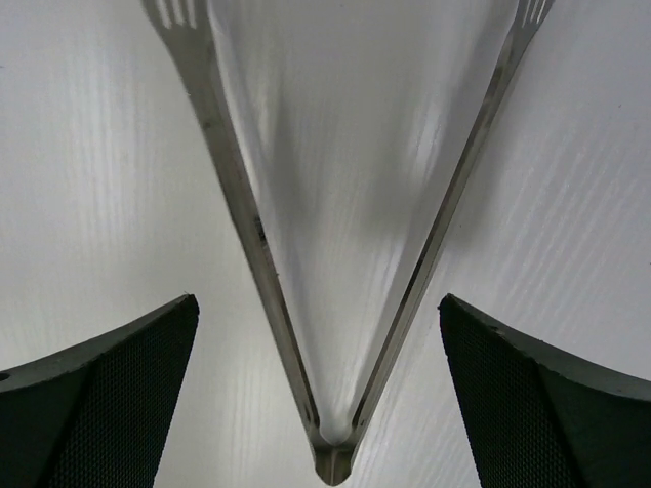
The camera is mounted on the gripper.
Relative to the camera, the spot at pixel [104, 455] sits at a depth of 9cm.
The camera depth at the spot at pixel [336, 42] is 14cm.
The distance between the lens and the spot at pixel [209, 212] is 18cm.
Relative to the camera, the spot at pixel [435, 61] sits at a depth of 14cm.
In this image, the depth of the spot at pixel [592, 336] is roughly 18cm.
In this image, the depth of the spot at pixel [54, 48] is roughly 16cm.
The distance from the spot at pixel [104, 455] to the spot at pixel [592, 336] is 19cm.
